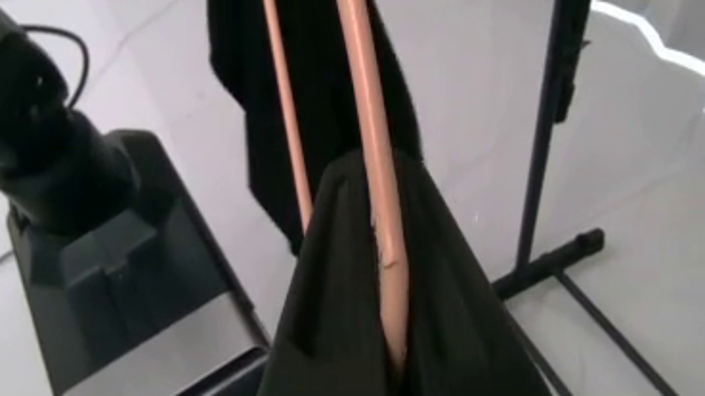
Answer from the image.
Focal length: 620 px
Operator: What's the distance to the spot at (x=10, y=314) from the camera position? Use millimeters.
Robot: 1282 mm
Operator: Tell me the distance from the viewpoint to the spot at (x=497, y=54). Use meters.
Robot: 1.655 m
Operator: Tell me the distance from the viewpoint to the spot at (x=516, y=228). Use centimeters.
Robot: 134.1 cm
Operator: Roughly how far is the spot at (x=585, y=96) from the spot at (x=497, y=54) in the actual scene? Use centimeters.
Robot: 25.6 cm
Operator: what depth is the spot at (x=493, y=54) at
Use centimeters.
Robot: 165.6 cm
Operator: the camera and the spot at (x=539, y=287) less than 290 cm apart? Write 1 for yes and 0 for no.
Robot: 1
